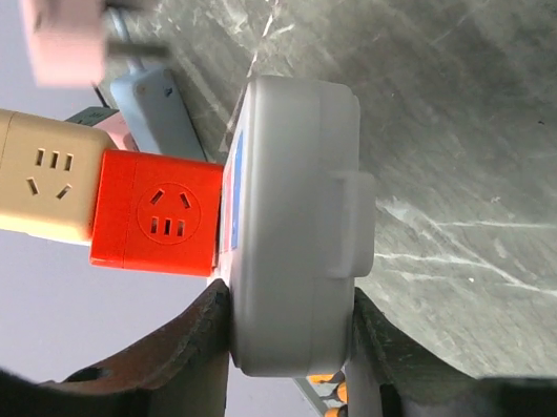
- The blue cube socket, left or right of the fingertips, and how much? (Unit: mm) No need to be exact.
- 127 mm to the left.
- By how much should the gripper move forward to bring its tips level with the blue cube socket? (Unit: mm) No need to be exact.
- Around 226 mm.
